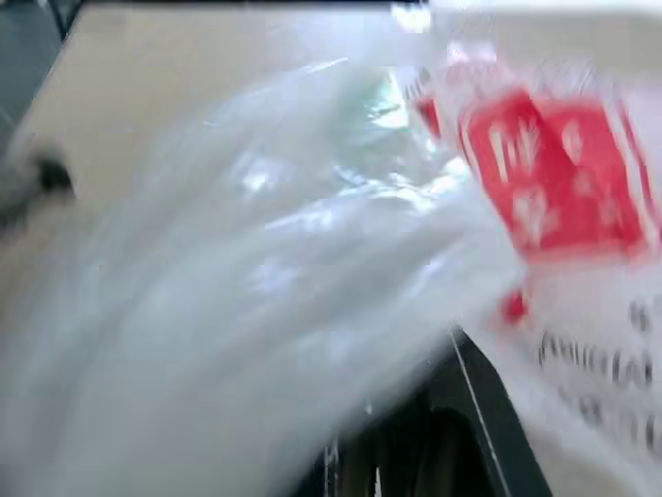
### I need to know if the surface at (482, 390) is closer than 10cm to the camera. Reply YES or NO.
YES

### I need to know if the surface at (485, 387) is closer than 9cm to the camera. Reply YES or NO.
YES

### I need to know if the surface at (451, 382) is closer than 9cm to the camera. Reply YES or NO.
YES

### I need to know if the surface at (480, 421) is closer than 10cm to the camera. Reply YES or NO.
YES

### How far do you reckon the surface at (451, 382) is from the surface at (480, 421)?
It comes to 0.7cm.

